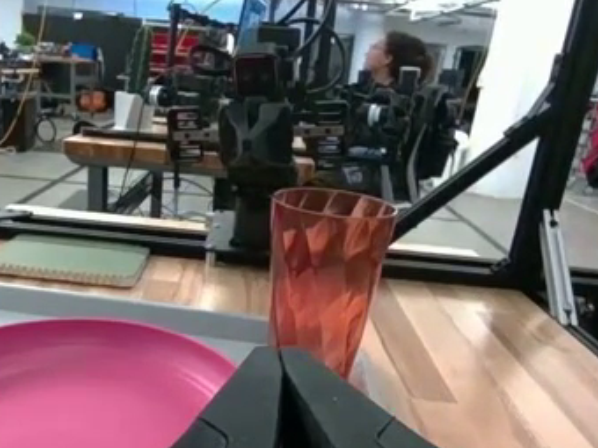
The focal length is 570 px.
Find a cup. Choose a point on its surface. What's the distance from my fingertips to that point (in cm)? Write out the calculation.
Where the fingertips would meet: at (284, 375), depth: about 11.0 cm
Cup: at (331, 289), depth: about 39.5 cm
Forward = object depth - fingertip depth = 39.5 - 11.0 = 28.5 cm
Right of the fingertips: about 5.9 cm
Down from the fingertips: about -1.0 cm
Total distance = sqrt(forward^2 + right^2 + down^2) = sqrt(28.5^2 + 5.9^2 + (-1.0)^2) = 29.1 cm
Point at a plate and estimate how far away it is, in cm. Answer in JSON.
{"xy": [25, 401], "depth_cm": 41.8}
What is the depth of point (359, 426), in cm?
7.3
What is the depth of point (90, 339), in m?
0.46
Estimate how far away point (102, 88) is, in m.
5.11
